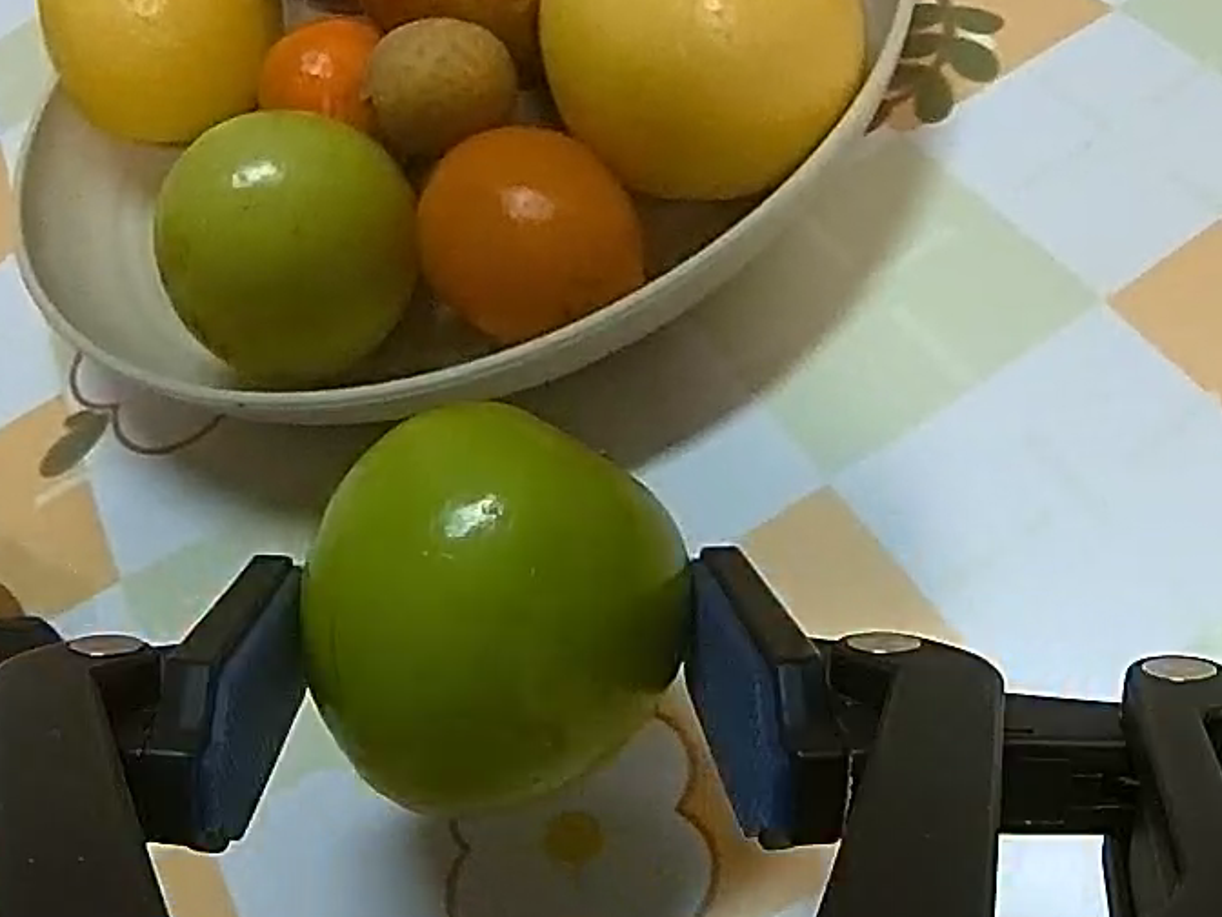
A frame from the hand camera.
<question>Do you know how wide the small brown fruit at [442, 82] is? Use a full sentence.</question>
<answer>The small brown fruit at [442, 82] has a width of 2.6 cm.</answer>
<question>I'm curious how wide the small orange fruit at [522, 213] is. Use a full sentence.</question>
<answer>To fit around the small orange fruit at [522, 213], the fingers should spread 3.6 cm.</answer>
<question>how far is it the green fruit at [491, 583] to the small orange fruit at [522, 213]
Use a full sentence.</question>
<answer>A straight line from the green fruit at [491, 583] to the small orange fruit at [522, 213] would be 10.2 cm long.</answer>
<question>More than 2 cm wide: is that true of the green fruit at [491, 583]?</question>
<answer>yes</answer>
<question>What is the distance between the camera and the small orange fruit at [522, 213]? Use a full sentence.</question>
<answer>Seen from the camera, the small orange fruit at [522, 213] lies at a depth of 21.9 cm.</answer>
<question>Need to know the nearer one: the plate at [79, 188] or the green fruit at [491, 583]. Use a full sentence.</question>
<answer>From the camera's viewpoint, the closer of the plate at [79, 188] and the green fruit at [491, 583] is the green fruit.</answer>
